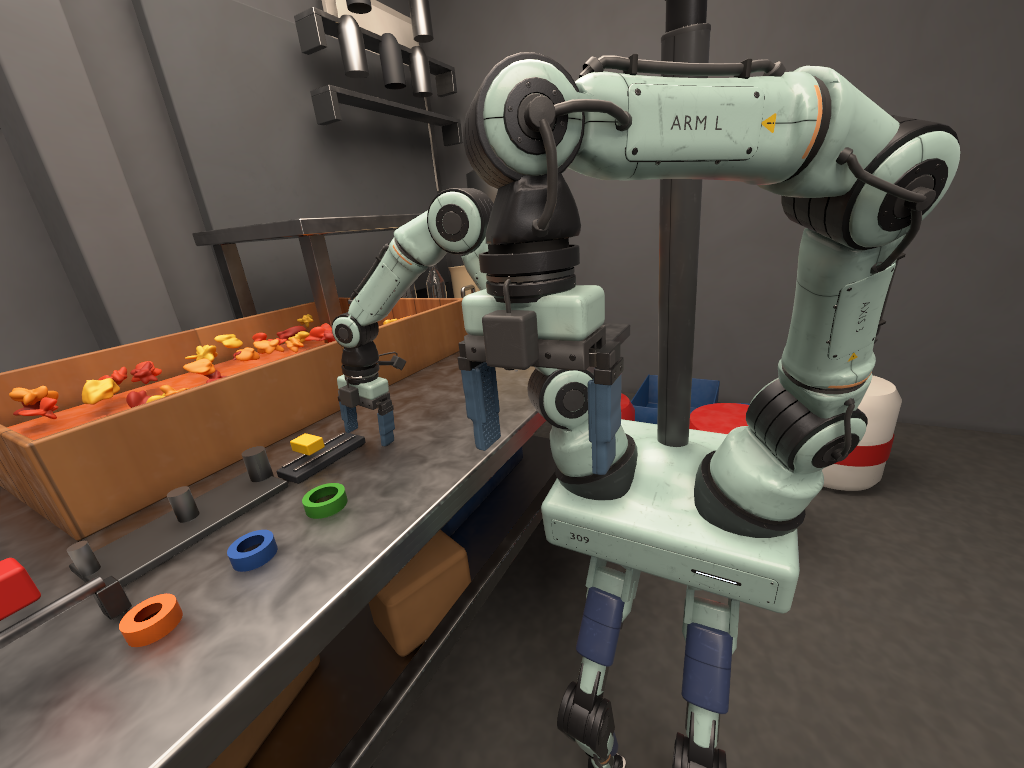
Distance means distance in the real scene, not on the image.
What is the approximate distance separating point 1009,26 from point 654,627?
9.456 ft

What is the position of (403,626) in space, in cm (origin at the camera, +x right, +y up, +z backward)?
(-24.1, -53.9, -94.0)

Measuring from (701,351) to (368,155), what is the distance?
246.8 centimetres

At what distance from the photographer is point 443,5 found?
287.7cm

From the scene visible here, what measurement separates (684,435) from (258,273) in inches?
84.04

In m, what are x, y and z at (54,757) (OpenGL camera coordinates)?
(-0.400, -0.327, -0.370)

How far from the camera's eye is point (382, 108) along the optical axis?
7.902ft

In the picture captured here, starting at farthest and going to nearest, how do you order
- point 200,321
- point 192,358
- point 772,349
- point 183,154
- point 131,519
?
point 772,349, point 200,321, point 183,154, point 192,358, point 131,519

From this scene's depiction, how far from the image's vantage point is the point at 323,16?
6.471 feet

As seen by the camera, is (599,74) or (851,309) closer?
(599,74)

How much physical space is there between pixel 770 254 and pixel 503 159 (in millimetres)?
2788

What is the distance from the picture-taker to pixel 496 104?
0.232 metres

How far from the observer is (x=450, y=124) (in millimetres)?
2922

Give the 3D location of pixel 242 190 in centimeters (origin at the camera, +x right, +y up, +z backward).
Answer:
(-125.2, 89.9, -196.4)

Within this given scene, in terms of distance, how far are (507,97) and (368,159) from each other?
9.090 feet

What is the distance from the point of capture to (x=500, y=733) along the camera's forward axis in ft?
3.746

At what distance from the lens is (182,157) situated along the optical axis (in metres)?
1.802

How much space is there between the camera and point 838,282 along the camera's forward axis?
387mm

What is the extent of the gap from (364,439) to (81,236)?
1.366 m

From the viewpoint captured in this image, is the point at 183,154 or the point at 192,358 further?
the point at 183,154

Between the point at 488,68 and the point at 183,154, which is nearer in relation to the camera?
the point at 183,154

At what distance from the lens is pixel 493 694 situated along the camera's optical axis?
48.74 inches

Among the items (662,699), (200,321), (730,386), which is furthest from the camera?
(730,386)
